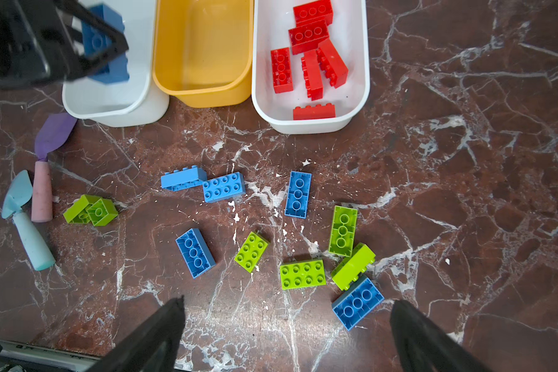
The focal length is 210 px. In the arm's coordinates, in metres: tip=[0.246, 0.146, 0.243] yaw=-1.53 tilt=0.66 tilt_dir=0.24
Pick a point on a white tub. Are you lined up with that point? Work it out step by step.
White tub: at (274, 17)
Going straight down, the gripper lands at: (306, 252)
Gap right in the picture ~ -0.044 m
Gap up in the picture ~ 0.384 m
Picture right, in the arm's axes = (cos(yaw), sin(yaw)) = (cos(-1.53), sin(-1.53)) = (0.041, -0.999)
Picture up, in the arm's axes = (-sin(yaw), cos(yaw)) = (0.999, 0.041)
Move = gap right * picture right + gap up * picture up = -0.044 * (0.041, -0.999) + 0.384 * (0.999, 0.041) = (0.382, 0.060) m
New position = tip + move = (0.246, 0.146) + (0.382, 0.060) = (0.628, 0.206) m
Length of the move = sqrt(0.382**2 + 0.060**2) = 0.387 m
Lined up (within 0.02 m)? 0.387 >= 0.02, so no
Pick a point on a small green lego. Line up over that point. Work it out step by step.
Small green lego: at (301, 274)
Going straight down, the gripper lands at: (306, 252)
Gap right in the picture ~ -0.006 m
Gap up in the picture ~ -0.027 m
Picture right, in the arm's axes = (cos(yaw), sin(yaw)) = (cos(-1.53), sin(-1.53)) = (0.041, -0.999)
Picture up, in the arm's axes = (-sin(yaw), cos(yaw)) = (0.999, 0.041)
Move = gap right * picture right + gap up * picture up = -0.006 * (0.041, -0.999) + (-0.027) * (0.999, 0.041) = (-0.027, 0.005) m
New position = tip + move = (0.246, 0.146) + (-0.027, 0.005) = (0.219, 0.151) m
Length of the move = sqrt((-0.027)**2 + 0.005**2) = 0.027 m
Lined up already (within 0.02 m)? 0.027 >= 0.02, so no
